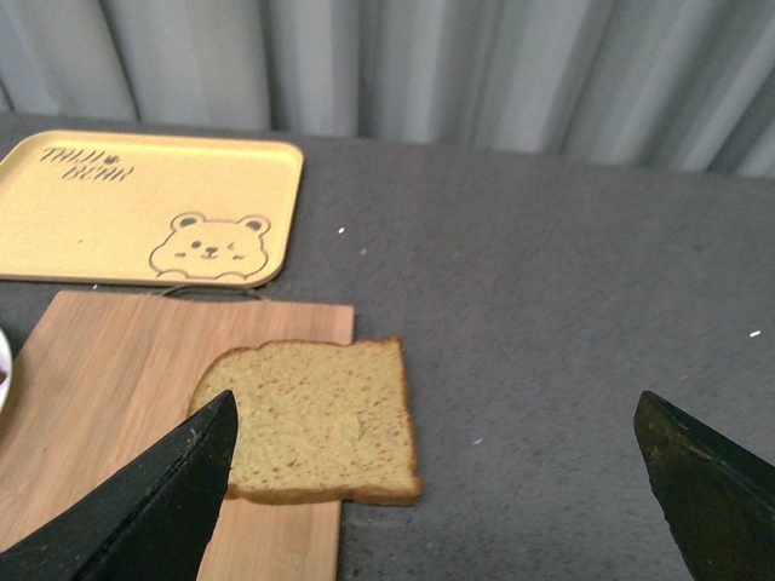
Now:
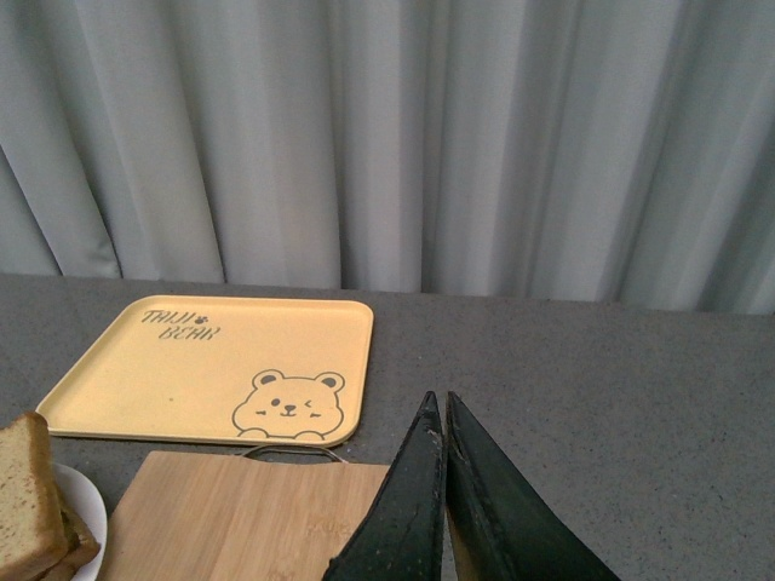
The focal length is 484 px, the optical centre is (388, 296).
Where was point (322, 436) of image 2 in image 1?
[245, 277]
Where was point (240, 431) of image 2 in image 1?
[158, 272]
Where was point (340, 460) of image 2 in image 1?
[262, 299]
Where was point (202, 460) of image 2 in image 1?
[116, 299]
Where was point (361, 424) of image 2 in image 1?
[286, 266]
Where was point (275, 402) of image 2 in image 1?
[195, 244]
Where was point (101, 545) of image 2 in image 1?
[6, 374]
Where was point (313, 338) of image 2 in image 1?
[237, 181]
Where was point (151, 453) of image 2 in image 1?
[60, 293]
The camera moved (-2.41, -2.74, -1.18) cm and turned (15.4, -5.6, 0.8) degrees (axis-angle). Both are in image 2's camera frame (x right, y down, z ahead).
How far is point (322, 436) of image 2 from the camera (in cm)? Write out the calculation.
In image 1: (245, 277)
Lens distortion: small
Corrected for the turn = (245, 277) rotated by (-15.4, 5.6, -0.8) degrees = (293, 410)
Disparity in x = 293 − 322 = -29 px
Pixels from centre = 293 − 388 = -95 px
Depth = (focal length × move right − pixels from centre × move ahead) ÷ disparity = (484 × (-2.41) − (-95) × (-1.18)) ÷ (-29) = (-1166.44 − 112.1) ÷ (-29) = -1278.54 ÷ (-29) = 44.1 cm
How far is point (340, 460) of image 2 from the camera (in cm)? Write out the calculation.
In image 1: (262, 299)
Lens distortion: small
Corrected for the turn = (262, 299) rotated by (-15.4, 5.6, -0.8) degrees = (309, 433)
Disparity in x = 309 − 340 = -31 px
Pixels from centre = 309 − 388 = -79 px
Depth = (focal length × move right − pixels from centre × move ahead) ÷ disparity = (484 × (-2.41) − (-79) × (-1.18)) ÷ (-31) = (-1166.44 − 93.22) ÷ (-31) = -1259.66 ÷ (-31) = 40.6 cm
